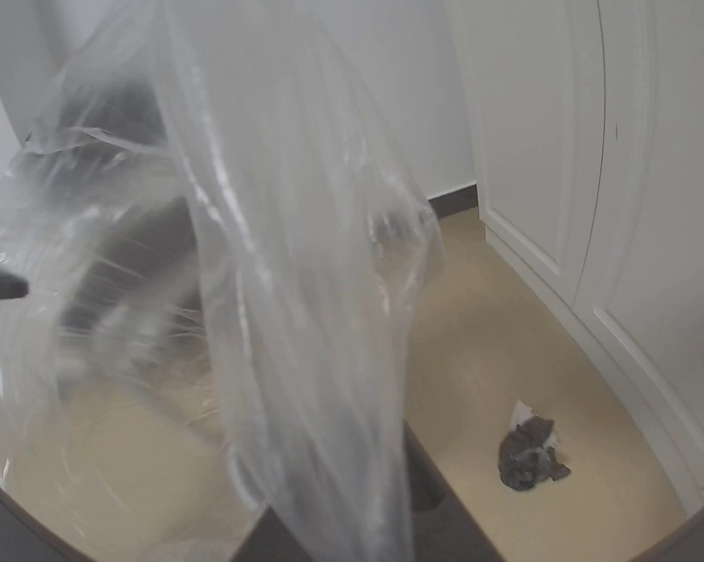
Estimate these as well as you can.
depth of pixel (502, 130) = 47.3 cm
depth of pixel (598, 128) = 24.8 cm
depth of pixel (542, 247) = 50.0 cm
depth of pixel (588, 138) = 27.2 cm
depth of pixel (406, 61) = 64.0 cm
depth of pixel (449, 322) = 65.4 cm
